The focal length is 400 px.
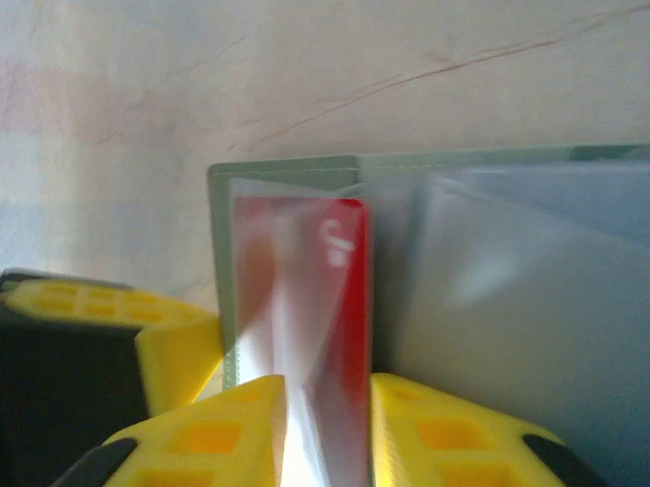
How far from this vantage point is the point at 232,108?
0.429 ft

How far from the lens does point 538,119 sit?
0.072 metres

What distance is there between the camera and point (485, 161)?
0.079 m

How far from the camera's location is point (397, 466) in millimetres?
63

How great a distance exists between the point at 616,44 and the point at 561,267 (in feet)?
0.123

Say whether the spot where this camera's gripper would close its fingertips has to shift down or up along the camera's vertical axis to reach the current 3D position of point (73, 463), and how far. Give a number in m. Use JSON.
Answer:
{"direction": "down", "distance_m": 0.021}

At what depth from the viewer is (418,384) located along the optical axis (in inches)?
3.58

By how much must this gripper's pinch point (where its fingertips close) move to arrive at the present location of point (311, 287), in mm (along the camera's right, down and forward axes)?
(-4, -24, 8)

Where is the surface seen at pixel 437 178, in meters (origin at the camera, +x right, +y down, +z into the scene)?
(0.025, -0.014, 0.086)

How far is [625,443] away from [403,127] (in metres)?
0.072

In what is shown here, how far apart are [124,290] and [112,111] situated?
0.332 ft

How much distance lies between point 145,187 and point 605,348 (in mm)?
172

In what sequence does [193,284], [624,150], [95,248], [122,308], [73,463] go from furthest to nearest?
[95,248] > [193,284] > [122,308] > [73,463] > [624,150]

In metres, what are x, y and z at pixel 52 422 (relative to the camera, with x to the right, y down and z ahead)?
(-0.066, 0.044, 0.098)

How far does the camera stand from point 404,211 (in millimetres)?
92

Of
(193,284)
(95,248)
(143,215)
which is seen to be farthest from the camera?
(95,248)

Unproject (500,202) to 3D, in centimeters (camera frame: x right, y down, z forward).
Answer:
(3.5, -0.8, 7.8)

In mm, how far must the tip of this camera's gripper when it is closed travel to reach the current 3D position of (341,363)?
9

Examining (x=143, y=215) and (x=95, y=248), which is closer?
(x=143, y=215)

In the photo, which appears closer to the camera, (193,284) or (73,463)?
(73,463)

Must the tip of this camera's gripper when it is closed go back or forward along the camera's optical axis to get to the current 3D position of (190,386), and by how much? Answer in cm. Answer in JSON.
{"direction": "forward", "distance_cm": 3.0}

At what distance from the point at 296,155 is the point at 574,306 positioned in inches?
3.02

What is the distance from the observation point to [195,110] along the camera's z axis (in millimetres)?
145

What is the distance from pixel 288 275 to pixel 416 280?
0.034 metres

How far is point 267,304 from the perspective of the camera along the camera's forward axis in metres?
0.114

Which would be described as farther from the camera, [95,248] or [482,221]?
[95,248]

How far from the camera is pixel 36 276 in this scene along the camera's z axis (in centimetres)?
13.2
